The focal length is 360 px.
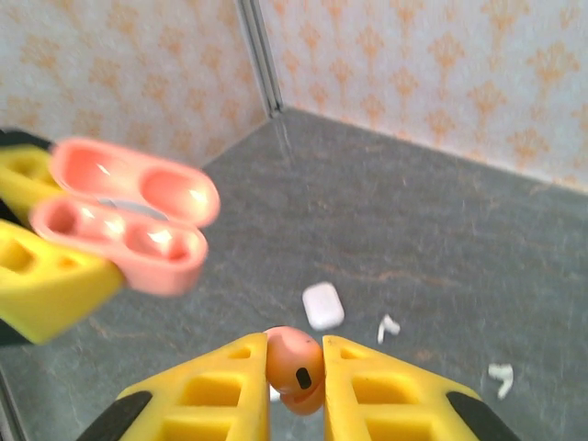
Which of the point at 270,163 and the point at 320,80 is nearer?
the point at 270,163

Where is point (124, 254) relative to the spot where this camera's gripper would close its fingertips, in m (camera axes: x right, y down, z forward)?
(-0.062, -0.022, 0.035)

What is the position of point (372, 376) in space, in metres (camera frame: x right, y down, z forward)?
(0.015, 0.031, 0.070)

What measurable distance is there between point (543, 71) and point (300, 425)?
0.535 metres

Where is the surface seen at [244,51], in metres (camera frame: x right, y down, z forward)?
(-0.120, -0.375, 0.810)

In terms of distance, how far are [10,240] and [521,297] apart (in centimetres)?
47.5

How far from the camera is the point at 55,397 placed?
1.460ft

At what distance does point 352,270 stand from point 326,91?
449 mm

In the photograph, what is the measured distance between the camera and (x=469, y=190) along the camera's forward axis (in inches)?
21.83

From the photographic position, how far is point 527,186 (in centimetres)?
53.5

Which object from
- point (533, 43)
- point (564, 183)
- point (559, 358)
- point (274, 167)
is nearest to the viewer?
point (559, 358)

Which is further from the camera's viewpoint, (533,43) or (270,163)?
(270,163)

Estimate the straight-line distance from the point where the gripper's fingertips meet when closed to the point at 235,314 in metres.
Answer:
0.406

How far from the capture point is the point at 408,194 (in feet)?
1.882

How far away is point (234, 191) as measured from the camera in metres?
0.669

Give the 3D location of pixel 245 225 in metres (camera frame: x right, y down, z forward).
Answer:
(-0.086, 0.013, 0.597)

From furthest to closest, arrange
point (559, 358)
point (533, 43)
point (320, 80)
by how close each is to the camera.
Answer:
point (320, 80)
point (533, 43)
point (559, 358)

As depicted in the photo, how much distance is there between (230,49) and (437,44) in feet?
1.453

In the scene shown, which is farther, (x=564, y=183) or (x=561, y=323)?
(x=564, y=183)

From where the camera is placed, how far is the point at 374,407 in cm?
5.9

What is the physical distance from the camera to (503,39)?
0.484 m

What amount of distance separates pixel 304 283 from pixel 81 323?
33.3cm

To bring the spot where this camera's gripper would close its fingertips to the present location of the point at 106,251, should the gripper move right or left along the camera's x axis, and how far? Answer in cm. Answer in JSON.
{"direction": "left", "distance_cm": 6.9}

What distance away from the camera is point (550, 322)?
391 mm

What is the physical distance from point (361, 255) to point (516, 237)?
208 millimetres

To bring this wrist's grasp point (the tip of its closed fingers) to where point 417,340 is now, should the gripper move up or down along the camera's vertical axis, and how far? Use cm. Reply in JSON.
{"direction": "down", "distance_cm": 10.5}

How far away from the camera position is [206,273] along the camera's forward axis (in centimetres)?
54.0
